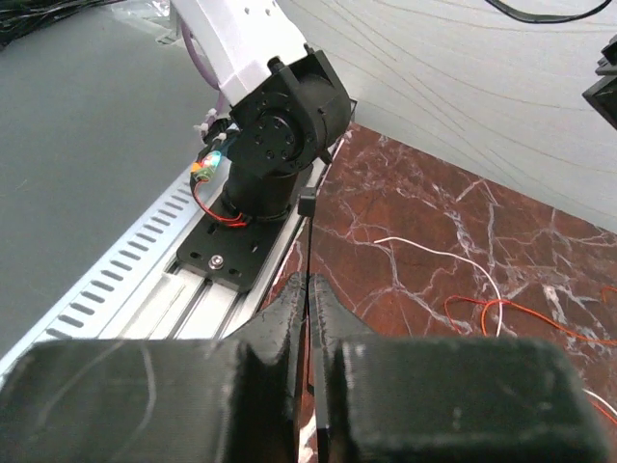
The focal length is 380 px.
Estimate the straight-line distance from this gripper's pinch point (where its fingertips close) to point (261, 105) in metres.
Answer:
0.163

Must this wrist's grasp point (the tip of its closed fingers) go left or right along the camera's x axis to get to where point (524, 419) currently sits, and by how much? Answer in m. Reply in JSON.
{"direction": "right", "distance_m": 0.023}

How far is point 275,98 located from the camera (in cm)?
25.8

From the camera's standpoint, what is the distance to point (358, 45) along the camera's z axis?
1.812ft

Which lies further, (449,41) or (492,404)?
(449,41)

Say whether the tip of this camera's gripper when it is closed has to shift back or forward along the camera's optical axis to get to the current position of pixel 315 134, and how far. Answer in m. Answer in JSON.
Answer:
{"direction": "forward", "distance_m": 0.114}

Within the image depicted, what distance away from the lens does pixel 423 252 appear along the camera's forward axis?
412mm

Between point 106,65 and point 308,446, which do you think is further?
point 106,65

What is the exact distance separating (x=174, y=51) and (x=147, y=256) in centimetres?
37.5

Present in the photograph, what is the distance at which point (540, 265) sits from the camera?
45.2 centimetres

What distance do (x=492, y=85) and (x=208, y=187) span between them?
0.420m

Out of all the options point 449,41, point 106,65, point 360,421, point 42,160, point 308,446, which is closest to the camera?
point 360,421

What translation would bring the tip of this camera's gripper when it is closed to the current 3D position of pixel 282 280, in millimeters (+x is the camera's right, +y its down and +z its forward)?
(-19, 23, 187)

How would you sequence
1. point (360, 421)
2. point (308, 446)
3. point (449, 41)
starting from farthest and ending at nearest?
point (449, 41)
point (308, 446)
point (360, 421)

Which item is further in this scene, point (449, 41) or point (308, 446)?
point (449, 41)

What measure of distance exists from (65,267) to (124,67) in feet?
1.050

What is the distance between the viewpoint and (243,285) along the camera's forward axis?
0.306 metres

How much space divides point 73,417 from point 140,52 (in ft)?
1.961

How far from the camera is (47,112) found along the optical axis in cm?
38.9

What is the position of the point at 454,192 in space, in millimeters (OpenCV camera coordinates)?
(194, -57, 509)

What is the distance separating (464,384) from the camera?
0.031 meters

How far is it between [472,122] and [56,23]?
1.985 feet

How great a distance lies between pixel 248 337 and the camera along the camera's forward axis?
0.082 meters

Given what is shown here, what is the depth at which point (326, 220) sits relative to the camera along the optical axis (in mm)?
403

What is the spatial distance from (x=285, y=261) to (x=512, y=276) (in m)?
0.263

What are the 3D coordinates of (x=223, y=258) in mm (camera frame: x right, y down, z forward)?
(-74, 20, 317)

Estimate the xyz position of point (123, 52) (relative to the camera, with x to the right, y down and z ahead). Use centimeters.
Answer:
(-25.4, -24.6, 50.8)
